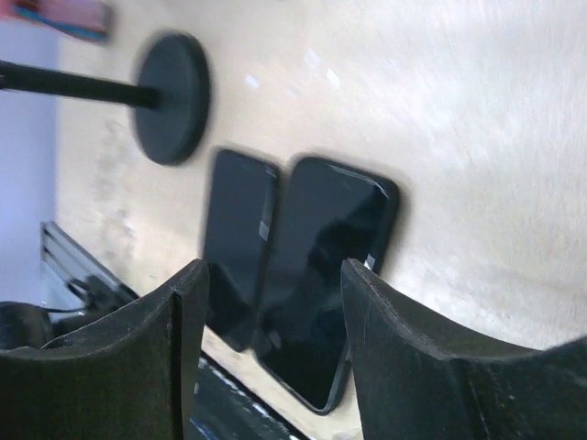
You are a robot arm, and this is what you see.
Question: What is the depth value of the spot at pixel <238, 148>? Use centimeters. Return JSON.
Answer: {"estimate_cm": 29.2}

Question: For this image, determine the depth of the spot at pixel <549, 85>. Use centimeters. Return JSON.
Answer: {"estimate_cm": 16.3}

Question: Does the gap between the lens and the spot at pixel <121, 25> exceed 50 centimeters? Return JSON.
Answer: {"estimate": false}

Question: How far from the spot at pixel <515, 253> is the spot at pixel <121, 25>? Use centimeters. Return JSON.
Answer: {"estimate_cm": 41.6}

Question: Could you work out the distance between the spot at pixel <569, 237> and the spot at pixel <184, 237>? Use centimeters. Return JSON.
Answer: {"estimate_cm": 27.9}

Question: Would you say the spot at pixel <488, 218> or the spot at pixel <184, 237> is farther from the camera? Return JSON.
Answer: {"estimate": "spot at pixel <184, 237>"}

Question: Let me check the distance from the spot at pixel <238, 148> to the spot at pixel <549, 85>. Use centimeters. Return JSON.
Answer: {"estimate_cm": 19.2}

